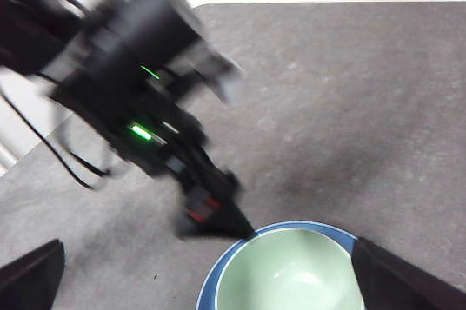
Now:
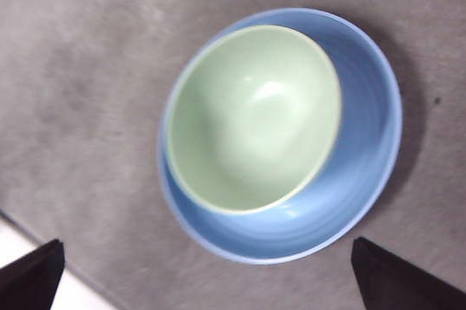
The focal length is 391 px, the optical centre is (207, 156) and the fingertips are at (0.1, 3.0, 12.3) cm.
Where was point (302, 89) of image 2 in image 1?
[331, 284]
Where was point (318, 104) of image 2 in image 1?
[343, 300]
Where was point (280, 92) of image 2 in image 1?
[311, 282]
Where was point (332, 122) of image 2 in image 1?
out of view
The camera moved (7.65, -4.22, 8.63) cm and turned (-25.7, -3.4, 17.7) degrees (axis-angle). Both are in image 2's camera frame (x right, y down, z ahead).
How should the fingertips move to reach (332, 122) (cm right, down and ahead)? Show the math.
Same point in image 1: out of view, so can't triangulate
Depth ≈ 24.9 cm
Right of the camera = (x − centre x) × depth / focal length = (332 − 207) × 24.9 / 391 = 8.0 cm
Down from the camera = (y − centre y) × depth / focal length = (122 − 156) × 24.9 / 391 = -2.2 cm
Offset = (right, down, depth) − fingertips = (8.0, -2.2, 24.9) − (0.1, 3.0, 12.3) = (7.9, -5.2, 12.6) cm
Between the fingers? no
